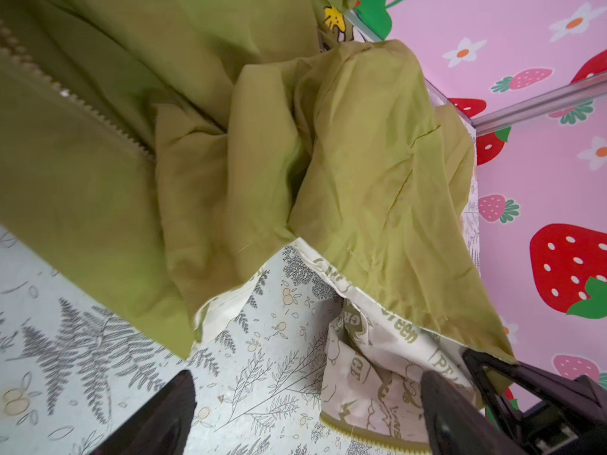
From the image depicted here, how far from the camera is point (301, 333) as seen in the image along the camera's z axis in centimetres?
25.7

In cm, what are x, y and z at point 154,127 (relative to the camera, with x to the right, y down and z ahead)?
(-9.6, -6.0, 16.9)

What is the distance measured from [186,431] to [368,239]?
0.141m

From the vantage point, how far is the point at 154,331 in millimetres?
167

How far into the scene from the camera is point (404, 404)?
0.208 metres

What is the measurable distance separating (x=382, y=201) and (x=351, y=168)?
0.039 m

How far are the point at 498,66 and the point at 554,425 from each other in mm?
527

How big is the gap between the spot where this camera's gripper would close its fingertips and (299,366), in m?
0.178

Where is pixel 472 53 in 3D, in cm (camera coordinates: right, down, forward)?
(28.6, -27.3, 43.2)

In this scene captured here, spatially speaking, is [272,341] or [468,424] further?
[272,341]

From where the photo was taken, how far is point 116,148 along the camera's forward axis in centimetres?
15.8

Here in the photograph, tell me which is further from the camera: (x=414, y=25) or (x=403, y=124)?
(x=414, y=25)

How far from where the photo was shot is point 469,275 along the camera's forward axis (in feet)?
0.667

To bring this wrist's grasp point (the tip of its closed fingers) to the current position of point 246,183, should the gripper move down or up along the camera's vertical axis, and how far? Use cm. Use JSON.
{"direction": "up", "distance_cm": 7.9}

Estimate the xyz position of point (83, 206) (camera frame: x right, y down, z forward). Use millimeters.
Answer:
(-124, -11, 148)

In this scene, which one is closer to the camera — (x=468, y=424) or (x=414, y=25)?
(x=468, y=424)

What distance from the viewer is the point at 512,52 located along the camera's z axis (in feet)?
1.416

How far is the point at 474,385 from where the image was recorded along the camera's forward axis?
20.8cm

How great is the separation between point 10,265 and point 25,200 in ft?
0.125

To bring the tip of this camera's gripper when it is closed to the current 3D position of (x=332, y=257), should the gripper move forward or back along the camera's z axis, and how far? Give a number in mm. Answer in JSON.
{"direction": "forward", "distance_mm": 67}

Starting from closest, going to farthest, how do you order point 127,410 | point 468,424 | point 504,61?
point 468,424, point 127,410, point 504,61

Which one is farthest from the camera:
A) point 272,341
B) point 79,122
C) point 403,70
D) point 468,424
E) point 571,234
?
point 571,234

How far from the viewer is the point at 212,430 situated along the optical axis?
0.649ft

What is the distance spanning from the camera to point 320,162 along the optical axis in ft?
0.539

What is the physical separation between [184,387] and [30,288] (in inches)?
5.22

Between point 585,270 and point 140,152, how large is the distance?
74.5 cm

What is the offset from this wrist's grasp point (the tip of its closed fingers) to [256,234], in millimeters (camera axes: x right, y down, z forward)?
(-30, -51, 63)
